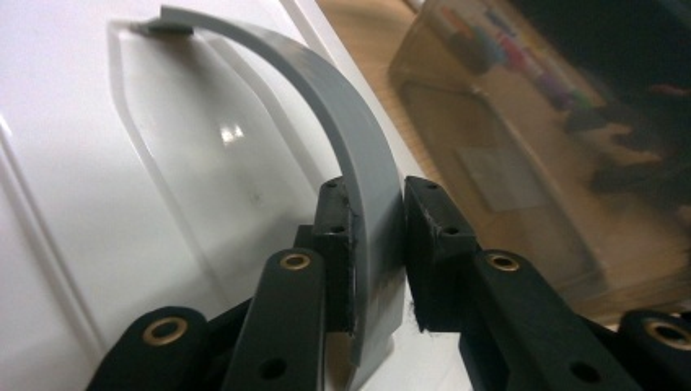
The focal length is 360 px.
Pixel (x=492, y=222) and the white lid near (x=163, y=202) are 18.3 centimetres apart.
Measured from the camera, the white lid near (x=163, y=202) is 11.7 centimetres away.
Pixel (x=207, y=70) lies at roughly 16.3 centimetres from the camera.
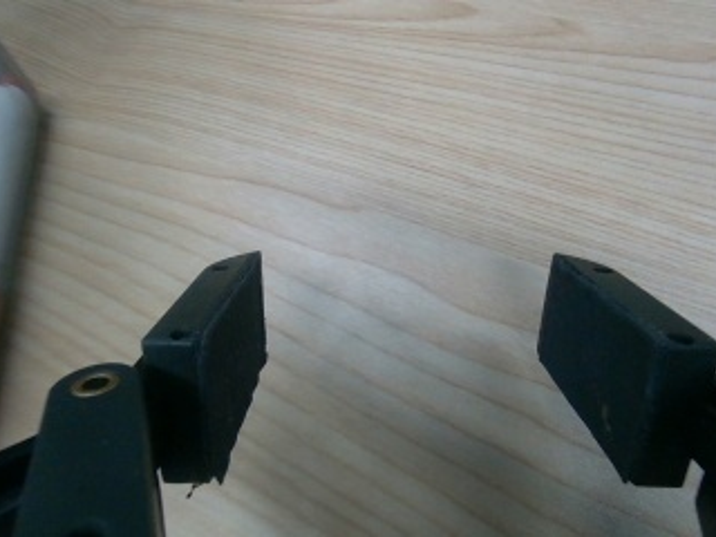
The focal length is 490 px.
Pixel (x=287, y=424) and pixel (x=415, y=303) are 4.4 centimetres apart.
Measured from the camera, pixel (x=549, y=142) is 14.7 centimetres away.
Pixel (x=415, y=303) lies at roughly 12.9 centimetres from the camera.
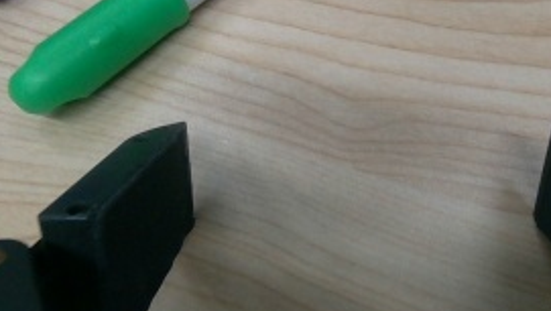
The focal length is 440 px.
Pixel (x=47, y=51) and pixel (x=186, y=118) are 3.7 centimetres apart.
Measured from the camera, the green-capped marker near (x=102, y=41) is 11.5 centimetres away.
Pixel (x=62, y=92) lies at roughly 11.4 centimetres from the camera.
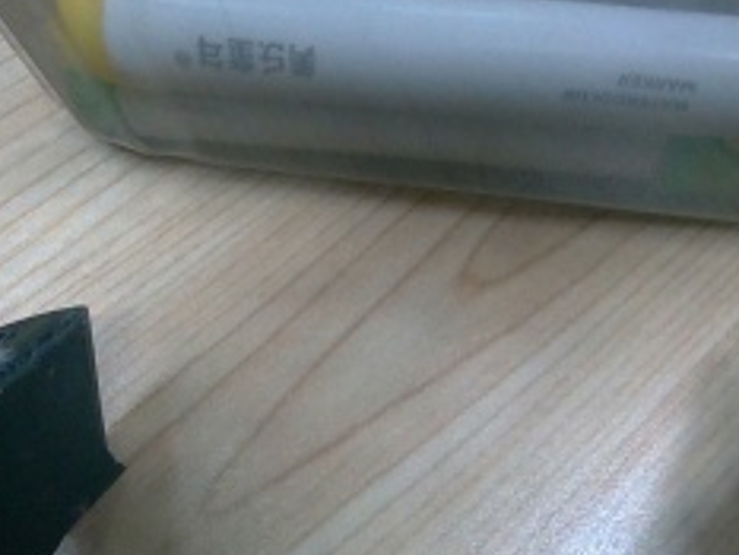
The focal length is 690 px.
Pixel (x=201, y=26) and pixel (x=451, y=156) are 3.9 centimetres apart.
Measured from the camera, the yellow marker near (x=464, y=61) is 8.7 centimetres away.
Pixel (x=718, y=49) lies at roughly 8.3 centimetres from the camera.
